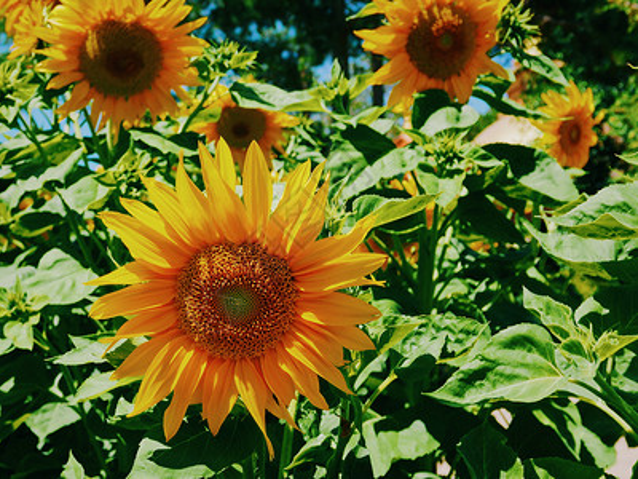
How wide is the sunflower center disc at (236, 299) where the fingers would close on it? I need it in centimeters. Digits only.
8.3
Quick check: width of the yellow petal at (257, 189)? I need it in centimeters. Digits only.
1.9
Straight-line distance, the sunflower at (235, 292) to the yellow petal at (257, 189)? I need it in centimeters. Digits only.
8.4
